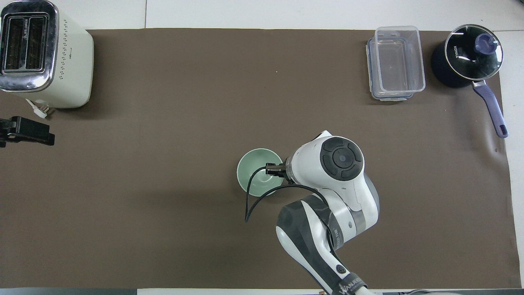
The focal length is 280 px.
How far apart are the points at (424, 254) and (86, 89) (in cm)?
110.8
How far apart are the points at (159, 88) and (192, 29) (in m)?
0.22
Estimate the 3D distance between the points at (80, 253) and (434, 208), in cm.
105.3
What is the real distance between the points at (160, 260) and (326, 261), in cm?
59.5
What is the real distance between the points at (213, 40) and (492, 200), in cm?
98.5
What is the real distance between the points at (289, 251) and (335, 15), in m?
0.78
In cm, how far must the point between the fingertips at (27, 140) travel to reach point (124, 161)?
33.9
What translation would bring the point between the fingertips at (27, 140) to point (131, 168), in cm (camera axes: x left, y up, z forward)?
-3.7, -7.5, 33.1
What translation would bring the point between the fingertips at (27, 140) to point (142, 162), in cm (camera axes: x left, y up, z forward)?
-6.8, -5.9, 33.4
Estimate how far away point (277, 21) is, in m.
0.91
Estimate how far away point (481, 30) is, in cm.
82.6
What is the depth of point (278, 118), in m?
0.88
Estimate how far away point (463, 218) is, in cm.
83.5
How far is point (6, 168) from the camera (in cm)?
85.0
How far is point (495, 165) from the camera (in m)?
0.85
